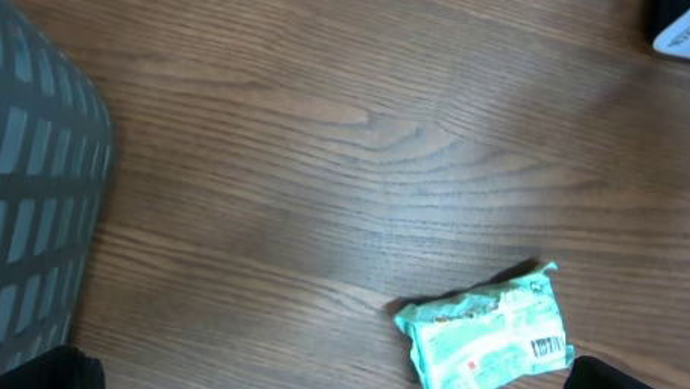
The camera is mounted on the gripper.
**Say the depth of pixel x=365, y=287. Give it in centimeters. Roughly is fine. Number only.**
35

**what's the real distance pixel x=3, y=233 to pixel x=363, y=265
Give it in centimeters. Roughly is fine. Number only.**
23

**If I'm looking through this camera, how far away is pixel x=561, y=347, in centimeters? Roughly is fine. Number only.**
35

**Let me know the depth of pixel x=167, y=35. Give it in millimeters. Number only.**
344

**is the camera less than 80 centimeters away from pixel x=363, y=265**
yes

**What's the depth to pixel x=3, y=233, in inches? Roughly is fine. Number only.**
7

